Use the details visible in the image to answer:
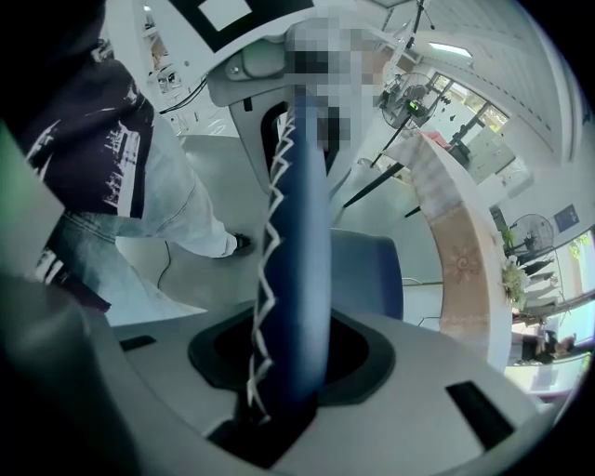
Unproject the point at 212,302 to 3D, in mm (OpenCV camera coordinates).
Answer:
(-476, 379, 652)

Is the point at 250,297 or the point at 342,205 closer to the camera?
the point at 250,297

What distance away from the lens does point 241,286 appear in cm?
72.2

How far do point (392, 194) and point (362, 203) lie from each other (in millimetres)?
481

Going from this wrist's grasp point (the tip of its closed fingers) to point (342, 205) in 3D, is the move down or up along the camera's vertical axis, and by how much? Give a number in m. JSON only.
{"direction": "up", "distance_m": 0.285}

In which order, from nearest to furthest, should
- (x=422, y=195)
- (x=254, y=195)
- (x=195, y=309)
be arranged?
(x=422, y=195)
(x=195, y=309)
(x=254, y=195)

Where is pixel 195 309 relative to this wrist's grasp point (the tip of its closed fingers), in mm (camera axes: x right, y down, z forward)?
(-563, 364, 507)

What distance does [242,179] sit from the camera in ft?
3.23

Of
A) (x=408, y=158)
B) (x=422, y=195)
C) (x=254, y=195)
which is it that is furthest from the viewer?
(x=254, y=195)

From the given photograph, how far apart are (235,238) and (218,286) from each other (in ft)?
0.97

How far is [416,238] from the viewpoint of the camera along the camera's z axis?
1194 millimetres

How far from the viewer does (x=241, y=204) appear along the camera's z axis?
91.1 cm

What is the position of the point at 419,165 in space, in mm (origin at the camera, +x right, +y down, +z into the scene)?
(489, -276, 419)

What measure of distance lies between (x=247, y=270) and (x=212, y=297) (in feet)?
0.84

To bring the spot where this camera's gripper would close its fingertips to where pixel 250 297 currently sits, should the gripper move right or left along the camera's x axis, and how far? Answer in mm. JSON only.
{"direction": "left", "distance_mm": 260}

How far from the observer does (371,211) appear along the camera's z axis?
1.14 m

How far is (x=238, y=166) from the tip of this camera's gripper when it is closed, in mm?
1198

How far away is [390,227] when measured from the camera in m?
1.14

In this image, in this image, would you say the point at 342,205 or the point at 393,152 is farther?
the point at 342,205

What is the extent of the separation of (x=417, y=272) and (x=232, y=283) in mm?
1577

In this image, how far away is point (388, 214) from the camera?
3.868ft

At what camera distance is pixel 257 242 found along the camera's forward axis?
841mm

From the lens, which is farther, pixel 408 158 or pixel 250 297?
pixel 250 297

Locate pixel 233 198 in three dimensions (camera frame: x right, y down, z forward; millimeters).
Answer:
(-457, -254, 916)

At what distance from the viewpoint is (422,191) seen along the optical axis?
1.306ft

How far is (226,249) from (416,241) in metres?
1.65

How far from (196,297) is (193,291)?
4.1 centimetres
